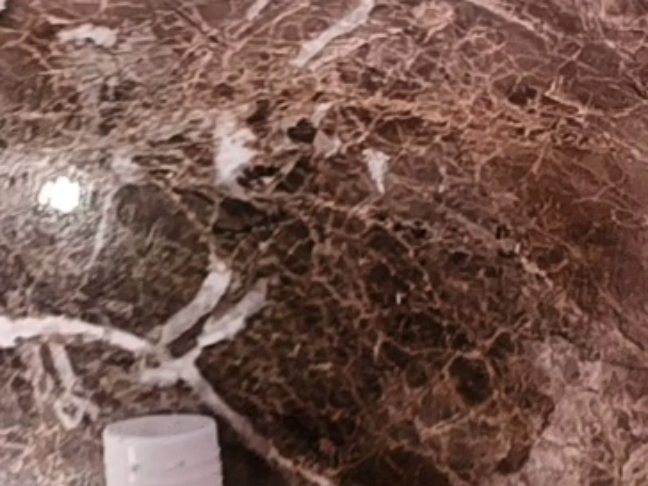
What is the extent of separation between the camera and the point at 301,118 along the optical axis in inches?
5.03

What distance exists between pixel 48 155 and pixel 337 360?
3.19 inches

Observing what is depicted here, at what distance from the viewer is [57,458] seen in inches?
5.06

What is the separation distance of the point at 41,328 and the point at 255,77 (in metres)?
0.075

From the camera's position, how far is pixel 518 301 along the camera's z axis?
0.403 ft

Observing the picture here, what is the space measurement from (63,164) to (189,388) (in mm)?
59

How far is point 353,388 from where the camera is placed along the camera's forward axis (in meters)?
0.125

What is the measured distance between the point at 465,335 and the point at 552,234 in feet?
0.092

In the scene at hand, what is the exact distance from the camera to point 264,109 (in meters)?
0.128

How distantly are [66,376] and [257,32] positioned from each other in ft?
0.293

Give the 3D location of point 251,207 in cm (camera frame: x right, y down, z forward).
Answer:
(-1.5, -0.7, 12.8)

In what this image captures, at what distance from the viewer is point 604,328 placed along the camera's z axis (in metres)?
0.121

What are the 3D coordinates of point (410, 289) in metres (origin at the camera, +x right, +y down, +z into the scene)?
(0.018, 0.009, 0.125)

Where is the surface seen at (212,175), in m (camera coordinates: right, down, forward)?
(-0.024, -0.015, 0.129)

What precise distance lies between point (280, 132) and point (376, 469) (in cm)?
7.4

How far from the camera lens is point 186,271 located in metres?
0.128

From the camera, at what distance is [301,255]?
12.7 centimetres

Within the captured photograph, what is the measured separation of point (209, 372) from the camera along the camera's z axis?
12.7cm
